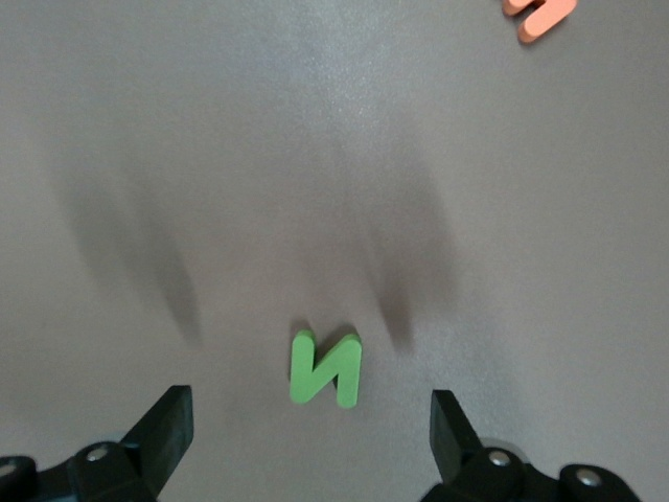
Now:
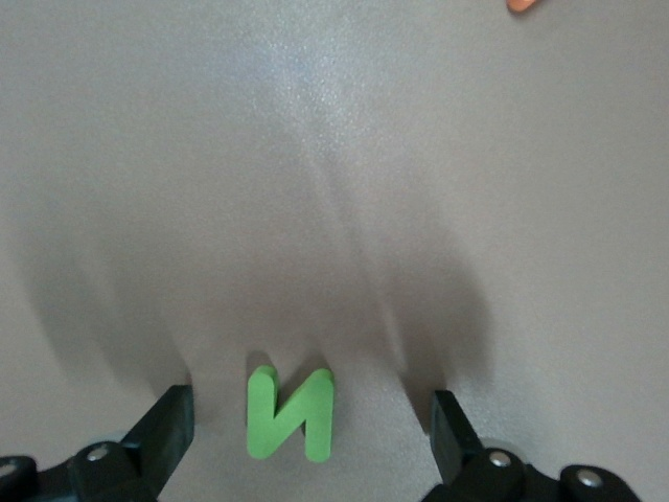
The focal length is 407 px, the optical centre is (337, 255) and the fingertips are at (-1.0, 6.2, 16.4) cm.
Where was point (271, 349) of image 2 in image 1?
[309, 316]
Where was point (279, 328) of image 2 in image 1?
[316, 300]
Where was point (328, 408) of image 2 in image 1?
[356, 366]
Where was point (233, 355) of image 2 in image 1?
[279, 320]
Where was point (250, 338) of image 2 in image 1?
[293, 307]
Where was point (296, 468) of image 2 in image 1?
[328, 412]
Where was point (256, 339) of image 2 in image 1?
[298, 308]
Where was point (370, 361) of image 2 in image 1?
[390, 331]
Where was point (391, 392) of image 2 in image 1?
[407, 355]
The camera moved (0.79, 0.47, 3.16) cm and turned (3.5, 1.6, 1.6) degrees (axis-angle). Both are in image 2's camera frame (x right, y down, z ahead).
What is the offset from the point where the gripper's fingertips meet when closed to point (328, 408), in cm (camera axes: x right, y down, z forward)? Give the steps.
In image 1: (356, 366)
Lens distortion: small
Corrected for the turn = (356, 366) rotated by (-3.5, -1.6, -1.6) degrees = (348, 393)
Shift in x = 348 − 328 = 20 px
Pixels from centre = 348 − 337 = 11 px
Depth = (focal length × move right − pixels from centre × move ahead) / shift = (407 × 0.79 − 11 × 3.16) / 20 = (321.53 − 34.76) / 20 = 286.77 / 20 = 14.3 cm
Right of the camera = (x − centre x) × depth / focal length = (328 − 337) × 14.3 / 407 = -0.3 cm
Down from the camera = (y − centre y) × depth / focal length = (408 − 255) × 14.3 / 407 = 5.4 cm
Offset = (right, down, depth) − fingertips = (-0.3, 5.4, 14.3) − (-1.0, 6.2, 16.4) = (0.7, -0.8, -2.1) cm
Between the fingers? yes
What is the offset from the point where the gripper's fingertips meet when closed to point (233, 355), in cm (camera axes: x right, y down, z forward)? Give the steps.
In image 1: (279, 320)
Lens distortion: small
Corrected for the turn = (279, 320) rotated by (-3.5, -1.6, -1.6) degrees = (269, 348)
Shift in x = 269 − 233 = 36 px
Pixels from centre = 269 − 337 = -68 px
Depth = (focal length × move right − pixels from centre × move ahead) / shift = (407 × 0.79 − (-68) × 3.16) / 36 = (321.53 − (-214.88)) / 36 = 536.41 / 36 = 14.9 cm
Right of the camera = (x − centre x) × depth / focal length = (233 − 337) × 14.9 / 407 = -3.8 cm
Down from the camera = (y − centre y) × depth / focal length = (355 − 255) × 14.9 / 407 = 3.7 cm
Offset = (right, down, depth) − fingertips = (-3.8, 3.7, 14.9) − (-1.0, 6.2, 16.4) = (-2.8, -2.5, -1.5) cm
Between the fingers? no
